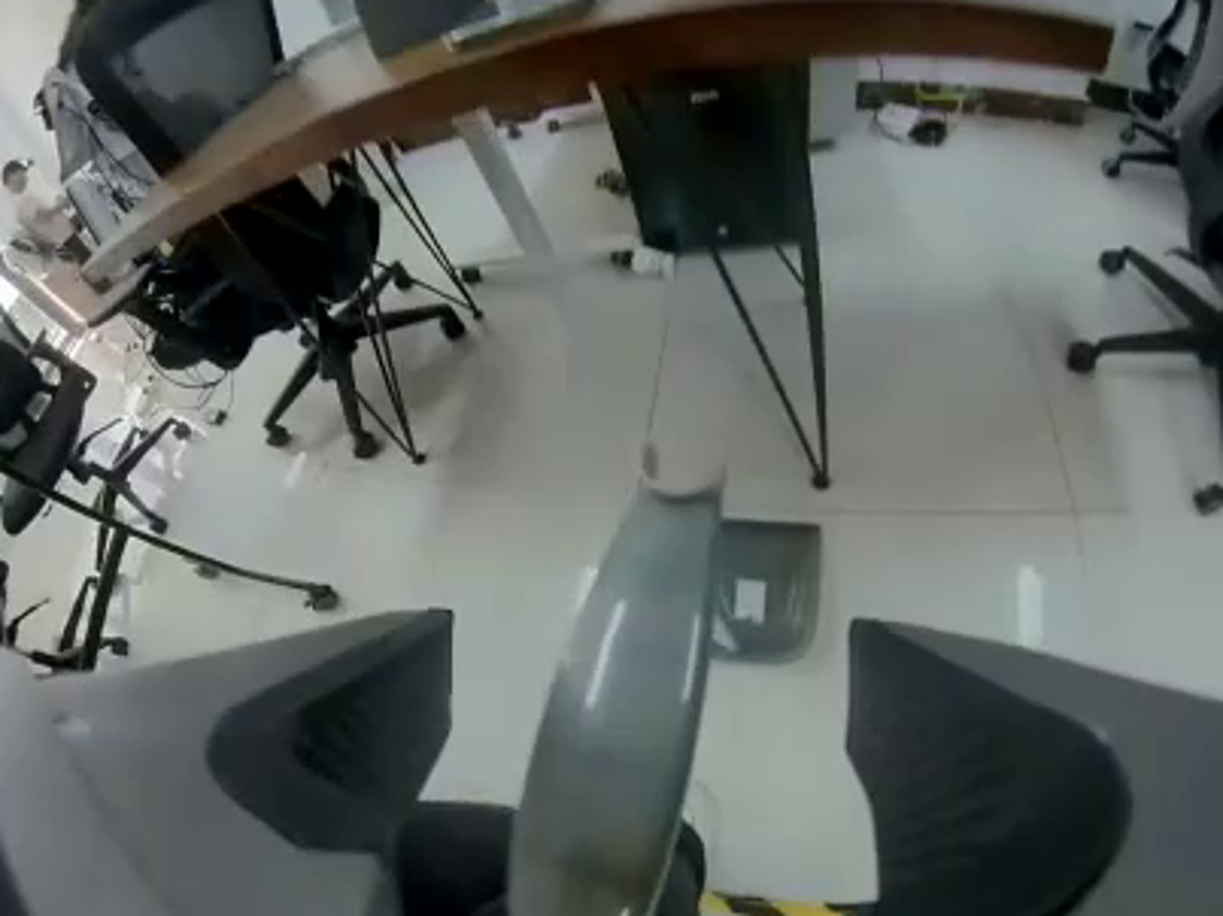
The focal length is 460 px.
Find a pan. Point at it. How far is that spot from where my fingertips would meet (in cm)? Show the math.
Where the fingertips would meet: at (618, 609), depth ≈ 10.7 cm
Pan: at (757, 589), depth ≈ 69.3 cm
Forward = object depth - fingertip depth = 69.3 - 10.7 = 58.6 cm
Right of the fingertips ≈ 18.4 cm
Down from the fingertips ≈ 26.2 cm
Total distance = √(forward² + right² + down²) = √(58.6² + 18.4² + 26.2²) = 66.8 cm
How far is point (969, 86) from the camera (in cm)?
128.0
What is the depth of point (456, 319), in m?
1.19
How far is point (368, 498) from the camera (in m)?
0.96
